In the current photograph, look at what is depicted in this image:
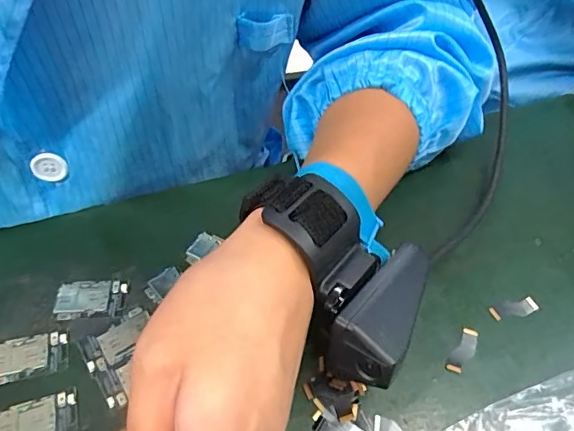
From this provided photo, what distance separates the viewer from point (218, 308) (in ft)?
0.564

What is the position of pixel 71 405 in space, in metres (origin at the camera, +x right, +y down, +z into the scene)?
(-0.108, 0.095, 0.242)

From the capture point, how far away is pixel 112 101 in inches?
10.29

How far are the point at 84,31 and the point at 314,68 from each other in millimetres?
132

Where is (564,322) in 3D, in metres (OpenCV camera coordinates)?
(0.158, 0.061, 0.261)

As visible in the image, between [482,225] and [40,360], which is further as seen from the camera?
[482,225]

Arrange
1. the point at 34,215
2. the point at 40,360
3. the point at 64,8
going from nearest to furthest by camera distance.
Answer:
the point at 64,8
the point at 40,360
the point at 34,215

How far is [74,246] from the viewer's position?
290 millimetres

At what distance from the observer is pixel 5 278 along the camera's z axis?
0.923 ft

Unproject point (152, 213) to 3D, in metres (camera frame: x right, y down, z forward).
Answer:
(-0.086, -0.002, 0.306)

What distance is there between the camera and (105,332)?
0.858ft

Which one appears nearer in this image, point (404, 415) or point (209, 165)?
point (404, 415)

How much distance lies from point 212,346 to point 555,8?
55.1cm

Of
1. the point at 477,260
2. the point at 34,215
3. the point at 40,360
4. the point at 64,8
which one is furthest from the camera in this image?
the point at 34,215

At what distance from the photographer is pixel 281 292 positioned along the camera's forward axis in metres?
0.187

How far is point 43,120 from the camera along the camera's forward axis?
0.888ft

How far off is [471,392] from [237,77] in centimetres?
22.4

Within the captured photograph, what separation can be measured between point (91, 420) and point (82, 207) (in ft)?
0.433

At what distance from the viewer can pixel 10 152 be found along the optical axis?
0.923 ft

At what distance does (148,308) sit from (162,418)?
0.110 meters

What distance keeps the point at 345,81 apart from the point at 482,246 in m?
0.131

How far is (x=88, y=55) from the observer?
0.248m

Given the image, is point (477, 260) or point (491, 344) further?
point (477, 260)
